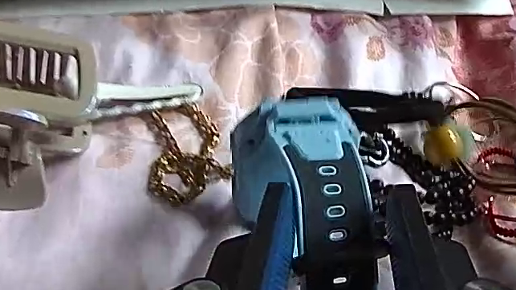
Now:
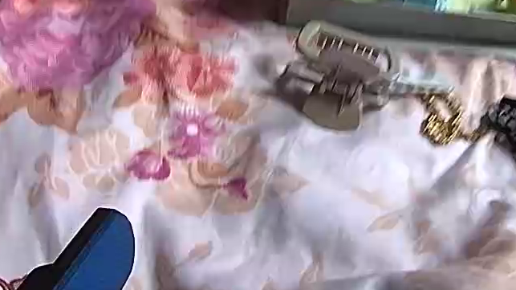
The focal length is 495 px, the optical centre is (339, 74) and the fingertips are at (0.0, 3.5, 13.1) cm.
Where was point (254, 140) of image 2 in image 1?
out of view
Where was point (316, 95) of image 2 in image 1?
out of view
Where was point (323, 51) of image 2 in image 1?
out of view
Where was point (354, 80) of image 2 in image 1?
[12, 127]
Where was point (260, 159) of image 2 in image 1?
out of view
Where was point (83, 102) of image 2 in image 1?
out of view
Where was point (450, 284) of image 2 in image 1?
out of view
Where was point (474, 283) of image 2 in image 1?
out of view
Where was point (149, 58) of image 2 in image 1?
out of view
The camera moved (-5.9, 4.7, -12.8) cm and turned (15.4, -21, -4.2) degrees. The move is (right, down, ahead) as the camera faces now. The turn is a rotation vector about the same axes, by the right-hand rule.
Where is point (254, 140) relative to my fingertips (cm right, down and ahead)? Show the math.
Match in image 1: out of view, so can't triangulate
Depth by eye ≈ 25.5 cm
Right of the camera = (x - centre x) × depth / focal length = (254 - 339) × 25.5 / 495 = -4.4 cm
Down from the camera = (y - centre y) × depth / focal length = (140 - 74) × 25.5 / 495 = 3.4 cm
Offset = (right, down, depth) - fingertips = (-4.4, 3.4, 25.5) - (0.0, 3.5, 13.1) = (-4.4, -0.1, 12.4) cm
Would the fingertips close on that exact spot? no
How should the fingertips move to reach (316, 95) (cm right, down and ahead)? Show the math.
Match in image 1: out of view, so can't triangulate
Depth by eye ≈ 28.0 cm
Right of the camera = (x - centre x) × depth / focal length = (316 - 339) × 28.0 / 495 = -1.3 cm
Down from the camera = (y - centre y) × depth / focal length = (95 - 74) × 28.0 / 495 = 1.2 cm
Offset = (right, down, depth) - fingertips = (-1.3, 1.2, 28.0) - (0.0, 3.5, 13.1) = (-1.3, -2.3, 14.9) cm
Would the fingertips close on that exact spot? no
